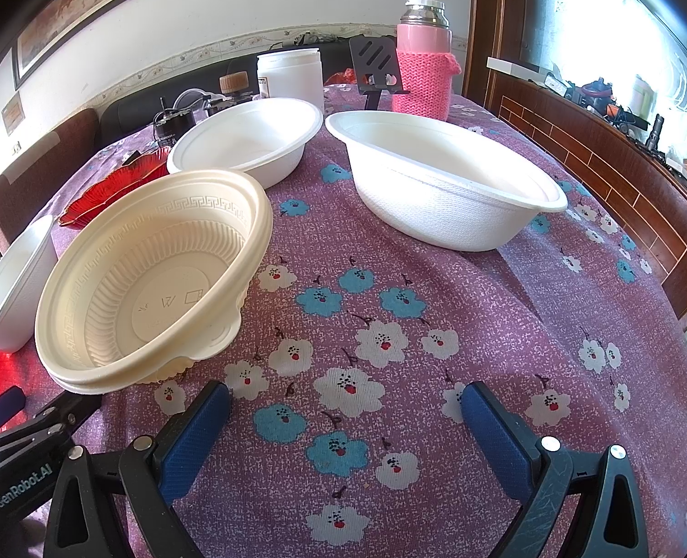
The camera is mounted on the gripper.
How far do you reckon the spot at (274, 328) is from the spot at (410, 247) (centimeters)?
8.6 centimeters
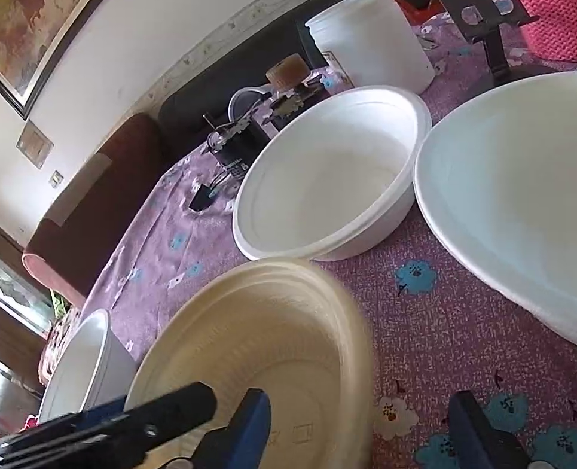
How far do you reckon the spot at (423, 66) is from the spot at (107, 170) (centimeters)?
157.4 centimeters
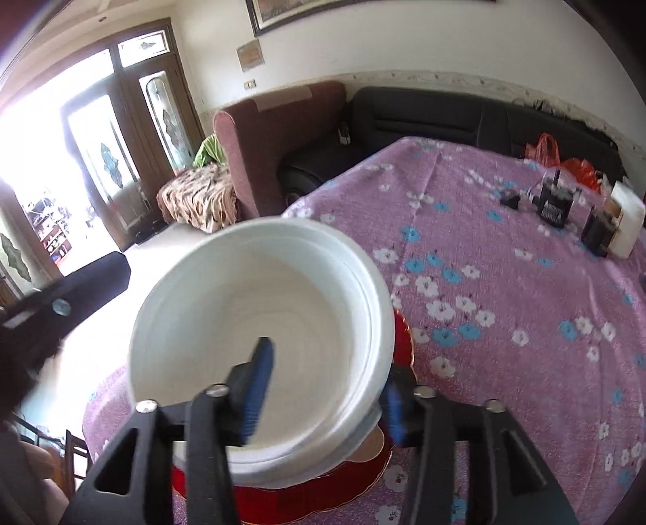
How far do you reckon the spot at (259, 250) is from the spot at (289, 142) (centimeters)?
132.5 centimeters
